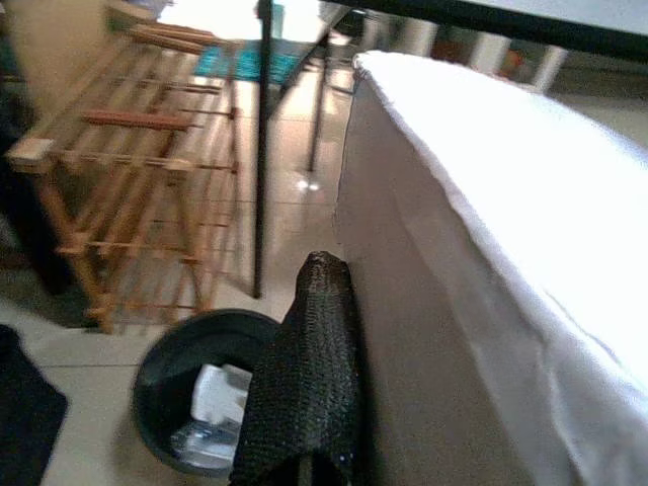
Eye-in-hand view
**Depth-wise, which is further back, point <197, 296> or point <366, 368>?**
Point <197, 296>.

**Compute the norm of the vector from point <215, 460> to point <385, 109>.**
27.3 inches.

**Is point <385, 109> further back in the scene than point <333, 22>? Answer yes or no.**
No.

**I want to know how far point <404, 97> is from the camera.**
2.9 inches.

**distance camera point <215, 460>**
25.0 inches.

**How much distance lies between point <404, 97> and point <360, 350>, point to point?**
1.8 inches.

**Tell me how far into the scene point <360, 350> sits, measured from the camera.**
2.8 inches.

